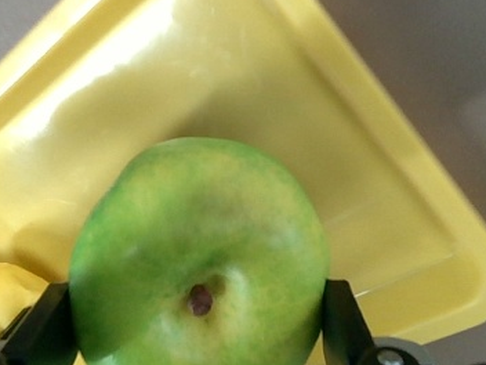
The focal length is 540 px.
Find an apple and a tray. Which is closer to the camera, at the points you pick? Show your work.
Apple: pixel (198, 273), depth ~ 13.4 cm
Tray: pixel (192, 33), depth ~ 27.5 cm
Depths: 13.4 < 27.5
Closer: apple
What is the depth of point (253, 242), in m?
0.134
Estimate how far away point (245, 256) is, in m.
0.134
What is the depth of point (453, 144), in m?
0.271
